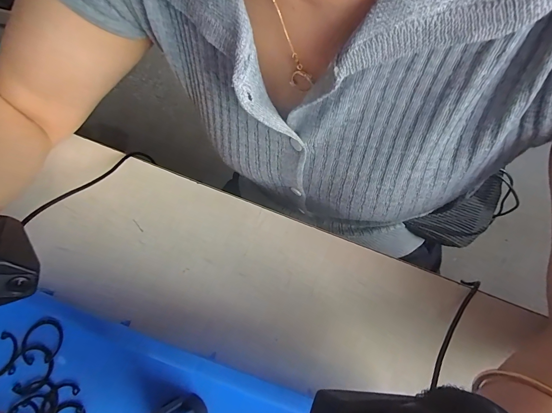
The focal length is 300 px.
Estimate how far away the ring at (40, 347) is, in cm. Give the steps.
Endpoints: (45, 317), (45, 363)
Physical size ≈ 4.0 cm
Apparent size = 363 - 317 = 46 px
Depth = focal length × physical size / apparent size = 300 × 4.0 / 46 = 26.1 cm
